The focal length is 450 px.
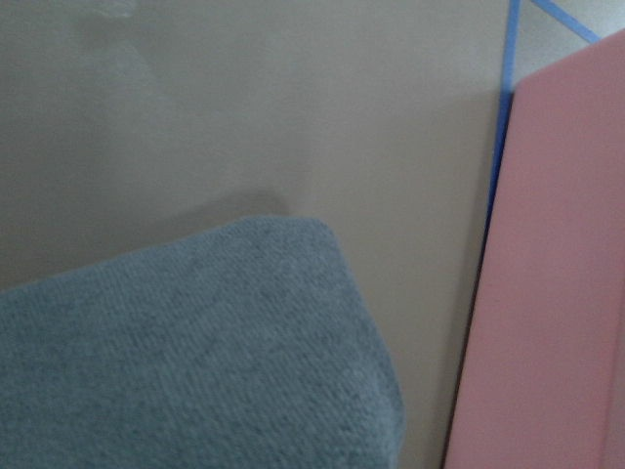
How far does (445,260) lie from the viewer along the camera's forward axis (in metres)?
0.27

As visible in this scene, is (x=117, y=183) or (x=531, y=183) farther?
(x=531, y=183)

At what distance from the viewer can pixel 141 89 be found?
0.19m

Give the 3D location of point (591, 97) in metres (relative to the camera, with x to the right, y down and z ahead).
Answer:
(0.154, -0.075, 0.250)

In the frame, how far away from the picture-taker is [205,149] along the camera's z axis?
0.20 meters

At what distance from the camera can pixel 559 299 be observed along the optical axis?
0.752ft

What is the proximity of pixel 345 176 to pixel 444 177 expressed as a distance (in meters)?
0.07

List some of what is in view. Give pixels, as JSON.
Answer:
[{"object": "cloth", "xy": [196, 353]}]

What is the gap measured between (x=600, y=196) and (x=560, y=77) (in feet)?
0.29

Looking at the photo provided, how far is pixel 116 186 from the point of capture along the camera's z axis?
0.18 m

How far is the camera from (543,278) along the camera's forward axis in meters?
0.24

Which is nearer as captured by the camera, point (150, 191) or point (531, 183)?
point (150, 191)

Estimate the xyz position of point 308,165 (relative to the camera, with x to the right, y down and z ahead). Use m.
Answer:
(-0.003, -0.034, 0.225)

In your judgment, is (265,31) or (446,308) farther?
(446,308)

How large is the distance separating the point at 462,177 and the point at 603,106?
0.266 ft

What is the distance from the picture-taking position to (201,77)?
7.86 inches

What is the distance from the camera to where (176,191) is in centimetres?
19.2

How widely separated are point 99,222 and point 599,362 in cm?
22.1
